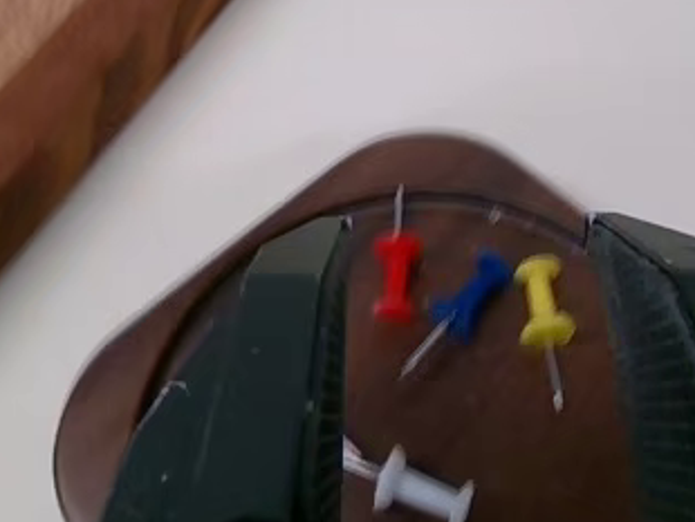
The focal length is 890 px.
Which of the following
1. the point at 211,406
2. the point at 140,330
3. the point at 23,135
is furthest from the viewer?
the point at 23,135

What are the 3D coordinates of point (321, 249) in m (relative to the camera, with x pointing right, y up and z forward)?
(-0.002, 0.001, 0.089)

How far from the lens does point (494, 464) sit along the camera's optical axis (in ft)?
0.419

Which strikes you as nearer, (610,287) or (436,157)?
(610,287)

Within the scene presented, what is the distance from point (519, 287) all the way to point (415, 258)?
1.7 cm

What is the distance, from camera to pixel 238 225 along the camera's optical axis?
164 mm

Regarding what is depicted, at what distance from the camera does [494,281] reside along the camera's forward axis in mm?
141

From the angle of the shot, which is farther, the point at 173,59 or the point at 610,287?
the point at 173,59

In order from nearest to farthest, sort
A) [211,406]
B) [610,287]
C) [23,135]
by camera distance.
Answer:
1. [211,406]
2. [610,287]
3. [23,135]

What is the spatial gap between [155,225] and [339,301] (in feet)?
0.289

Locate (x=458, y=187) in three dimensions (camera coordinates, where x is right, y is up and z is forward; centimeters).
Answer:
(1.9, 1.3, 15.0)

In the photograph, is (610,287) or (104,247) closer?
(610,287)

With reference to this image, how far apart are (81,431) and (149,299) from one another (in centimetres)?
2.9

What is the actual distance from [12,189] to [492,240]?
87 mm

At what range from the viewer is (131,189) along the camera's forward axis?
6.76 inches

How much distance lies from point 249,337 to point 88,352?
8.9 centimetres

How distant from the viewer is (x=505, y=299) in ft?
0.457

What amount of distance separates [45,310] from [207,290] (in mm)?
34

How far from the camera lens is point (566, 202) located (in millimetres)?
146

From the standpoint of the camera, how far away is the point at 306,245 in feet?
0.299

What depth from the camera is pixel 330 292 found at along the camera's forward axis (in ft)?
0.271

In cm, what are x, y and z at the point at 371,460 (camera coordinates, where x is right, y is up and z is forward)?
(0.4, -2.9, 13.1)

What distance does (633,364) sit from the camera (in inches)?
3.48
